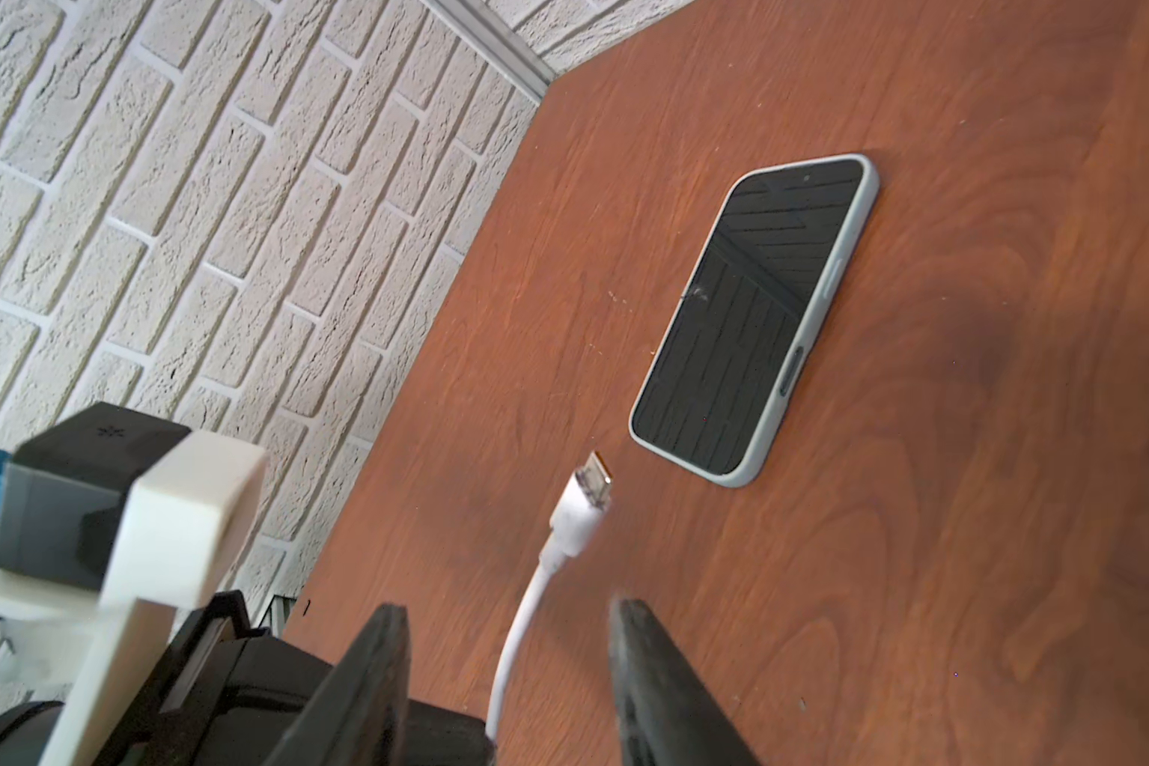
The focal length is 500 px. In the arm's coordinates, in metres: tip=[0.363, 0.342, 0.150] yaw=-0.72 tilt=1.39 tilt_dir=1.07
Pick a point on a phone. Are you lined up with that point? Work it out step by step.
Phone: at (751, 311)
Spot straight below the gripper: (851, 744)
Error right in the image ≈ 0.031 m (as if seen from straight overhead; perspective puts the point's pixel left of the landing spot)
Error up in the image ≈ 0.153 m
Image right, in the arm's axes = (cos(yaw), sin(yaw)) = (cos(-0.72), sin(-0.72)) = (0.752, -0.659)
Image up, in the arm's axes = (-sin(yaw), cos(yaw)) = (0.659, 0.752)
Move = error right * image right + error up * image up = 0.031 * (0.752, -0.659) + 0.153 * (0.659, 0.752) = (0.124, 0.095) m
Target = tip + move = (0.363, 0.342) + (0.124, 0.095) = (0.487, 0.437) m
Length of the move = sqrt(0.124^2 + 0.095^2) = 0.156 m
Lined up (within 0.02 m)? 0.156 >= 0.02, so no
